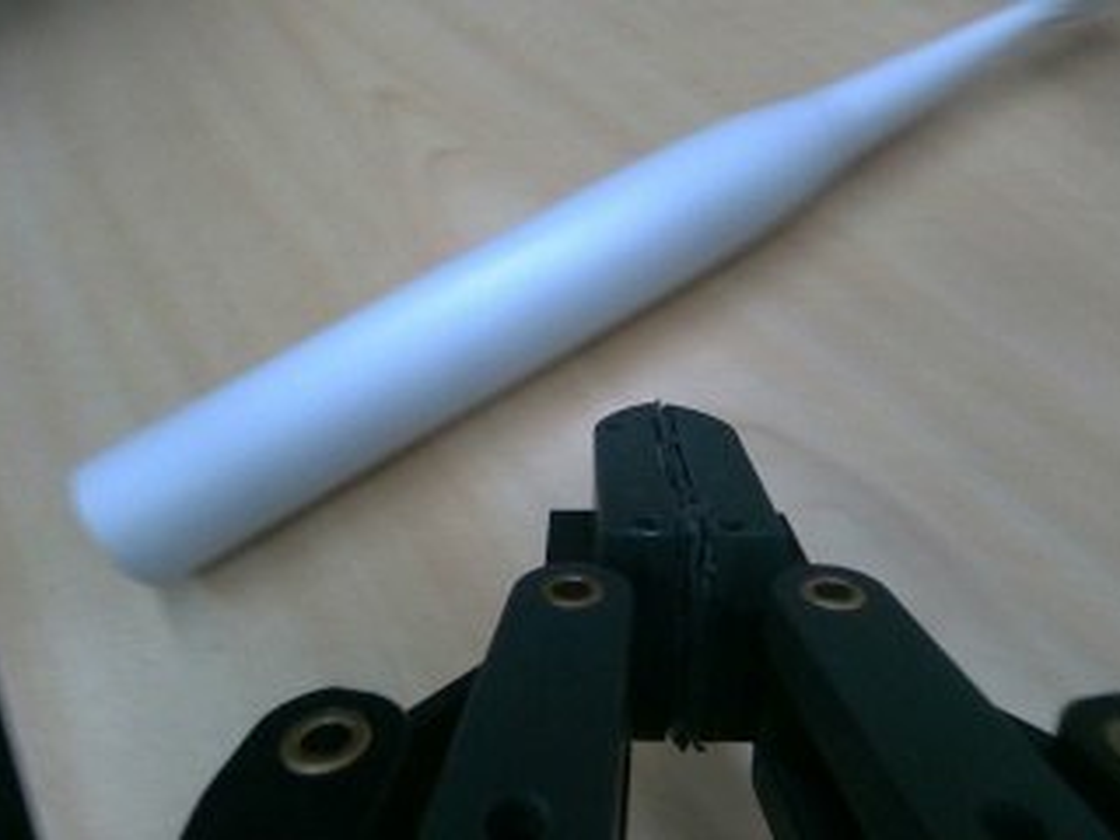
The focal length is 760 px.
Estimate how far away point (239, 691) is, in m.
0.125
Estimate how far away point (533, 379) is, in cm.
14.3
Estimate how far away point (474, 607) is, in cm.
12.5
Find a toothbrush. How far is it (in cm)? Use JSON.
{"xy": [313, 414], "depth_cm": 13.1}
